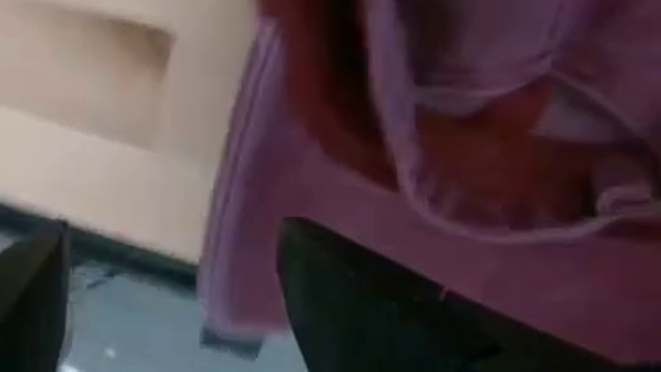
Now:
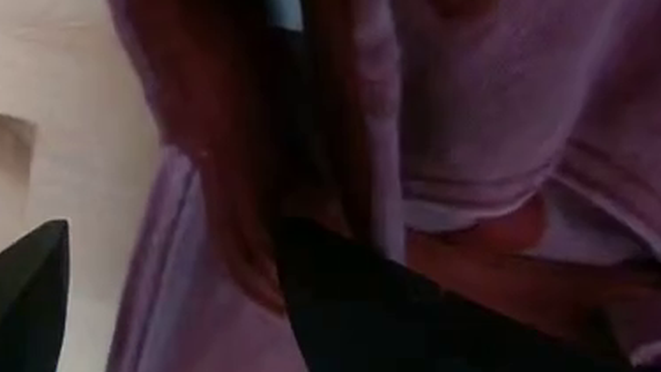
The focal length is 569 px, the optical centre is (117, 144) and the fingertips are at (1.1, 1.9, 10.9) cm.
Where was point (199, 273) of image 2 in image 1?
[274, 120]
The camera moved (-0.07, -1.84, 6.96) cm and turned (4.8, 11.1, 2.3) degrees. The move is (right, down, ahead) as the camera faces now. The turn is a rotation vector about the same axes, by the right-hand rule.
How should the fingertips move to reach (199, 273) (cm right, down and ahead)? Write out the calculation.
In image 1: (274, 120)
Lens distortion: small
With the camera's turn undone = (274, 120) rotated by (-4.8, -11.1, -2.3) degrees = (160, 164)
Disparity in y = 164 − 273 = -109 px
Pixels from centre = 164 − 144 = 20 px
Depth = (focal length × move down − pixels from centre × move ahead) ÷ disparity = (569 × (-1.84) − 20 × 6.96) ÷ (-109) = (-1046.96 − 139.2) ÷ (-109) = -1186.16 ÷ (-109) = 10.9 cm
Right of the camera = (x − centre x) × depth ÷ focal length = (199 − 117) × 10.9 ÷ 569 = 1.6 cm
Down from the camera = (y − centre y) × depth ÷ focal length = (273 − 144) × 10.9 ÷ 569 = 2.5 cm
Offset = (right, down, depth) − fingertips = (1.6, 2.5, 10.9) − (1.1, 1.9, 10.9) = (0.5, 0.6, 0.0) cm
Would closing now pinch that exact spot? yes
